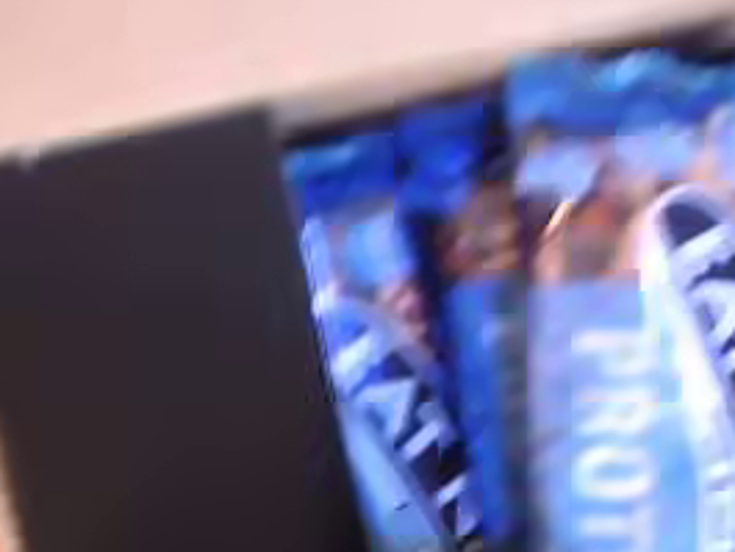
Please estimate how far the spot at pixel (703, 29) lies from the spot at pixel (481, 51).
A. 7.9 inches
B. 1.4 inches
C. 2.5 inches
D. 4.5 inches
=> B
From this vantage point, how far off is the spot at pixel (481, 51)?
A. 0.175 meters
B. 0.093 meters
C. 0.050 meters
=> A
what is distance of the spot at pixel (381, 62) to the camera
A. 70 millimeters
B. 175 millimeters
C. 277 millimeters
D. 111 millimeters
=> B
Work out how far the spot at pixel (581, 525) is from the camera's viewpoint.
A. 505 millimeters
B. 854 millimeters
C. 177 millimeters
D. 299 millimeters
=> C
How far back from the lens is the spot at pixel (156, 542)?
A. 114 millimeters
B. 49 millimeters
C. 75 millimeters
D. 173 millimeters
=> D
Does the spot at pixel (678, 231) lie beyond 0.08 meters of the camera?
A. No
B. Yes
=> B
